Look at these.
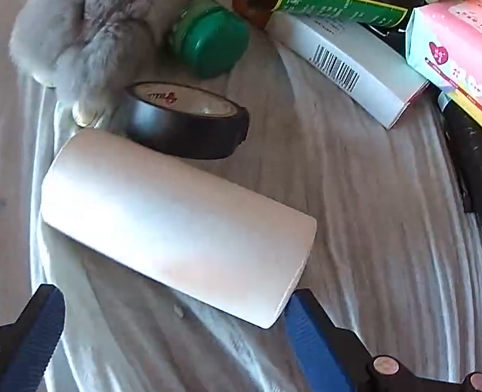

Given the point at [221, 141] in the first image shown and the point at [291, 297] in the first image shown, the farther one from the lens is the point at [221, 141] in the first image shown.
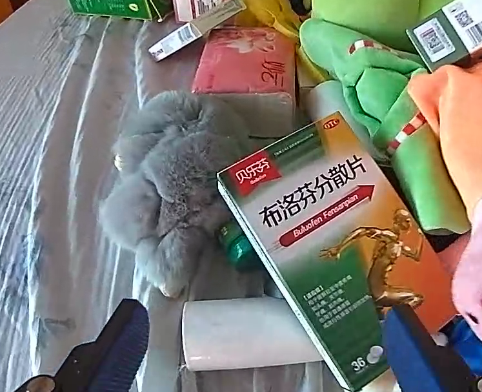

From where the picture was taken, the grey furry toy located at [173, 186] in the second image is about 244 mm away.
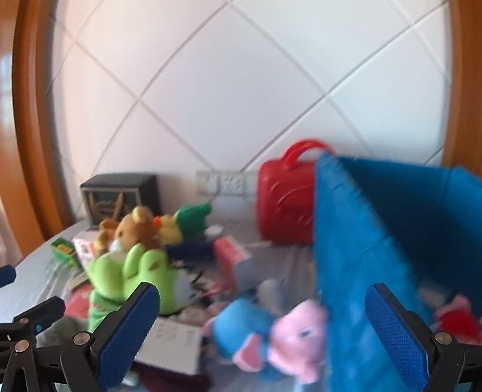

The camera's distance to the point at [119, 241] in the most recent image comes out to 472 mm.
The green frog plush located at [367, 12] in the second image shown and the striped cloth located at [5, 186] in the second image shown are 349 mm apart.
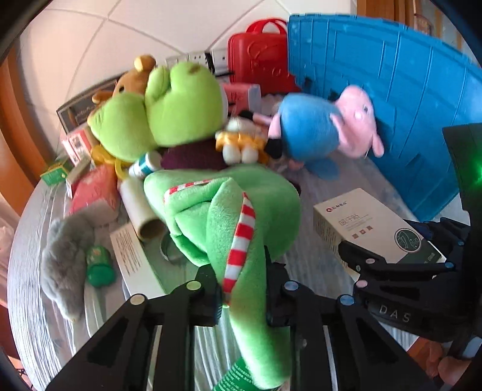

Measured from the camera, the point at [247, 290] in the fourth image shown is 78 mm away.
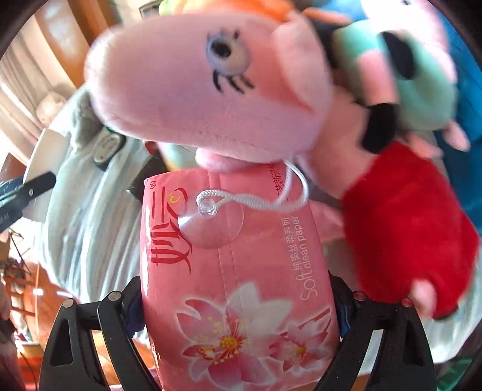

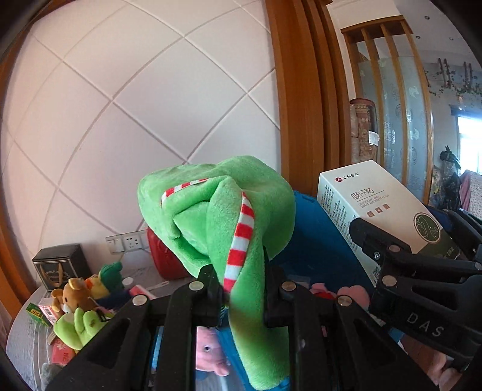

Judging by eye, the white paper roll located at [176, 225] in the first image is 123 mm from the camera.
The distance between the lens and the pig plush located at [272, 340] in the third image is 302 mm.
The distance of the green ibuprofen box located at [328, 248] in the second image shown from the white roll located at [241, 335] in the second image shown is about 71 mm.
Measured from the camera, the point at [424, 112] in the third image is 620 mm away.
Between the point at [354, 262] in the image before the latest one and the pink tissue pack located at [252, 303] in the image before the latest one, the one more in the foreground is the pink tissue pack located at [252, 303] in the image before the latest one.
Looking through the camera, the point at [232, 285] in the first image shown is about 123 mm away.
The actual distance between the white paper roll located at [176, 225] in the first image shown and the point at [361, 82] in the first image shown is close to 133 mm.
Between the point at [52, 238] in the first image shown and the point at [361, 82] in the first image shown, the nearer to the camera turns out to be the point at [52, 238] in the first image shown.
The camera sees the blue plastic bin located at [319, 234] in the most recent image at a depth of 528 mm.
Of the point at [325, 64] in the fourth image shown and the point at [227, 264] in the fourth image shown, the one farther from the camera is the point at [325, 64] in the fourth image shown.
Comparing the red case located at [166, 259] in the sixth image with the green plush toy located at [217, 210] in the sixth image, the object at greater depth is the red case.
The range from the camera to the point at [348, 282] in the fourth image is 175 mm.
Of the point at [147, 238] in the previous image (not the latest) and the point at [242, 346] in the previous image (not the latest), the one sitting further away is the point at [147, 238] in the previous image (not the latest).
